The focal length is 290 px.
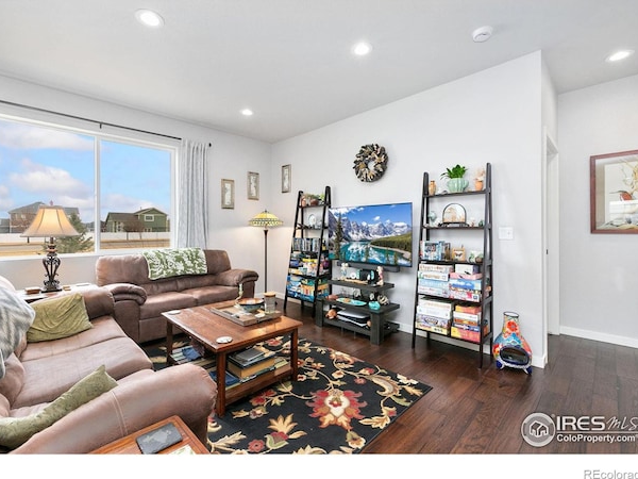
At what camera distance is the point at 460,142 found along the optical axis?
3044 mm

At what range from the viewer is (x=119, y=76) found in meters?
2.90

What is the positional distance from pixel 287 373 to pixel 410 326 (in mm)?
1739

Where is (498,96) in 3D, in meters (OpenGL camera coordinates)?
(1.69, 1.35, -2.80)

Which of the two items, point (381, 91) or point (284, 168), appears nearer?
point (381, 91)

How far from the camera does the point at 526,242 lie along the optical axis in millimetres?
2658

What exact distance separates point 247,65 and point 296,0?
0.95m

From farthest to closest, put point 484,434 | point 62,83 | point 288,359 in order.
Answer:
point 62,83, point 288,359, point 484,434

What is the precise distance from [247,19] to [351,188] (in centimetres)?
232

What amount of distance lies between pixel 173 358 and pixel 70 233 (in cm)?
164

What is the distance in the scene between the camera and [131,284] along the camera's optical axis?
119 inches

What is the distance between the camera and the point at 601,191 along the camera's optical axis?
3.09m

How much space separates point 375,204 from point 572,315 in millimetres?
2460

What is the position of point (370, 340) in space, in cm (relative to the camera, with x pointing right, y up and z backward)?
(55, -107, -313)

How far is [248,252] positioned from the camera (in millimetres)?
4988

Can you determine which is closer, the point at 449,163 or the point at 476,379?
the point at 476,379

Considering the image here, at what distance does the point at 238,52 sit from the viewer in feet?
8.37

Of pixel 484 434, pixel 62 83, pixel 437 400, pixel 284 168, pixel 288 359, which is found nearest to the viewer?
pixel 484 434

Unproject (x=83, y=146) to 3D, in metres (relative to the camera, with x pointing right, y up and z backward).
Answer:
(-2.88, 1.14, -3.48)

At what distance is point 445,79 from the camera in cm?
304

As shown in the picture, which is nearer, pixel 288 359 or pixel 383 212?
pixel 288 359

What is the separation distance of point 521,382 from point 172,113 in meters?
4.80

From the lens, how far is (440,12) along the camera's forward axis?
2.10m
